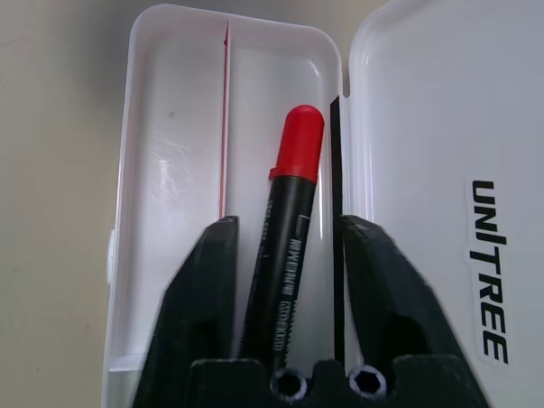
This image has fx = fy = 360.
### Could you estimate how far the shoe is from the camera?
Not in frame.

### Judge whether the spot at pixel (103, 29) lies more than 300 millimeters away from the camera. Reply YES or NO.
NO.

